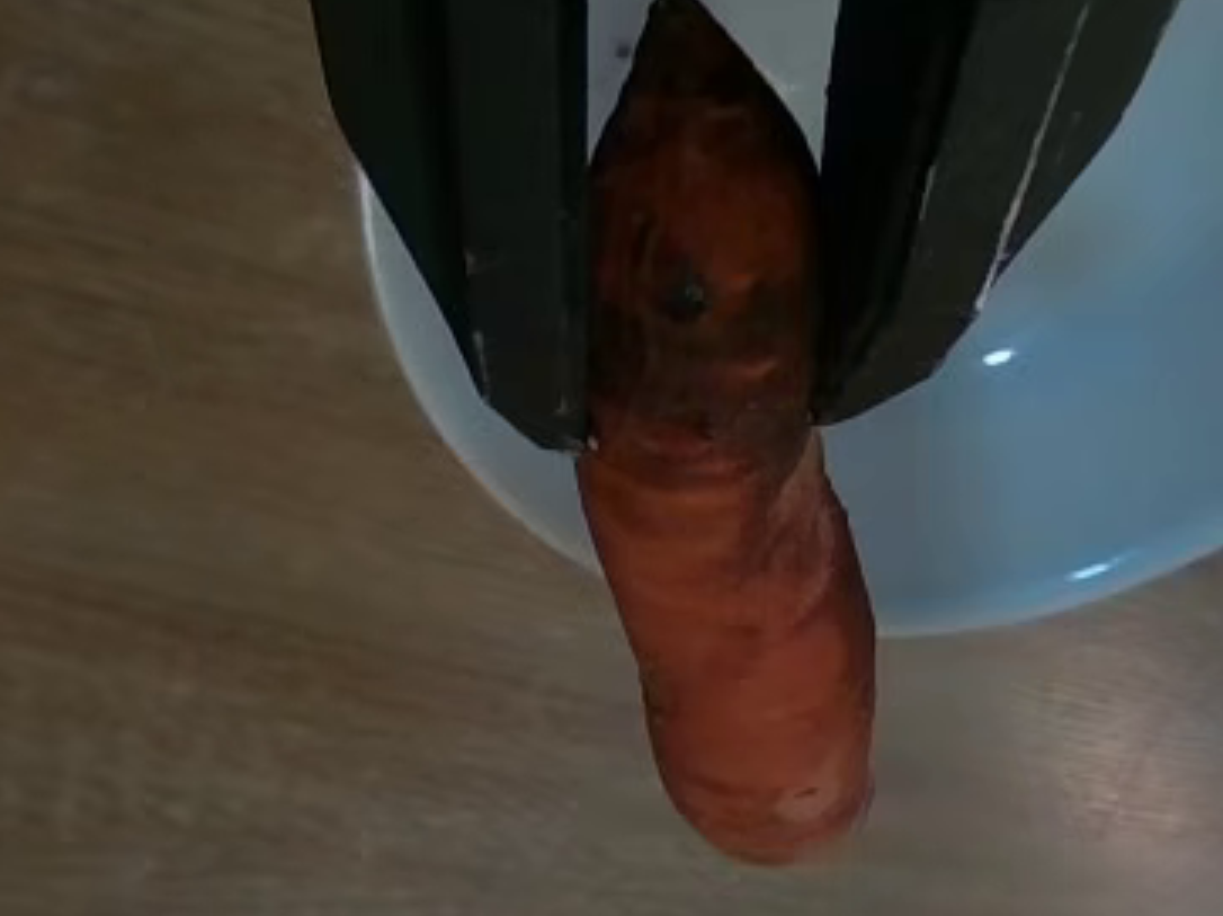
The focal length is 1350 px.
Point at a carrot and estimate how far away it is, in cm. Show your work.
Location: (717, 518)
Edges: (591, 446), (809, 418)
Apparent size = √((809 - 591)² + (446 - 418)²) = 220 px
Actual size ≈ 1.7 cm
Distance from the camera = focal length · actual size / apparent size = 1350 · 1.7 / 220 = 10.4 cm
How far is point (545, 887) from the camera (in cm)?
34.9
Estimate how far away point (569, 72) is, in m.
0.069
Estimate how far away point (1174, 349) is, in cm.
21.4
